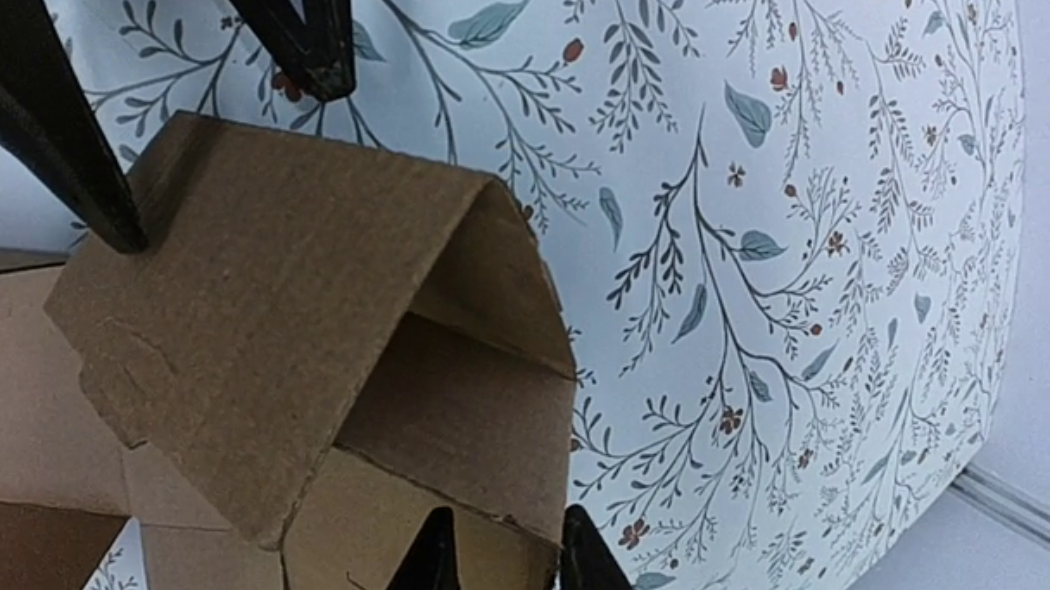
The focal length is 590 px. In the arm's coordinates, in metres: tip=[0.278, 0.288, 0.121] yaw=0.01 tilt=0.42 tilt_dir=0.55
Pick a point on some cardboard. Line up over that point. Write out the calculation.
Cardboard: pixel (334, 335)
Where the gripper would land: (385, 318)
Error right in the picture ≈ -0.024 m
Error up in the picture ≈ 0.040 m (measured parallel to the ground, though from here the point appears below the landing spot)
Picture right, in the arm's axes = (cos(yaw), sin(yaw)) = (cos(0.01), sin(0.01)) = (1.000, 0.010)
Picture up, in the arm's axes = (-sin(yaw), cos(yaw)) = (-0.010, 1.000)
Move = error right × picture right + error up × picture up = -0.024 × (1.000, 0.010) + 0.040 × (-0.010, 1.000) = (-0.024, 0.040) m
Target = tip + move = (0.278, 0.288) + (-0.024, 0.040) = (0.254, 0.328) m
Distance to move = √((-0.024)² + 0.040²) = 0.047 m
Already lined up (within 0.02 m)? 0.047 ≥ 0.02, so no
